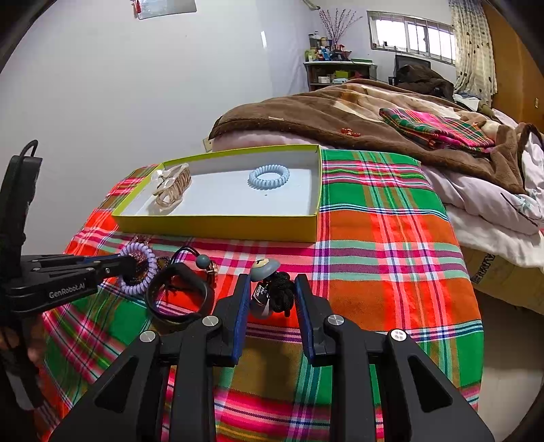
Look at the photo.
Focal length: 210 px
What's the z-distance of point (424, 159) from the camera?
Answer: 13.1 inches
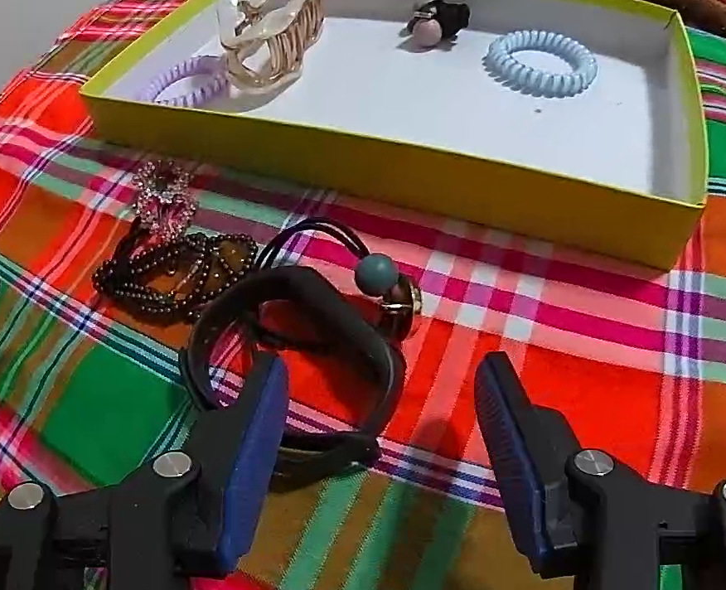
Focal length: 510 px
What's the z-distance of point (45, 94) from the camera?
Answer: 11.1 inches
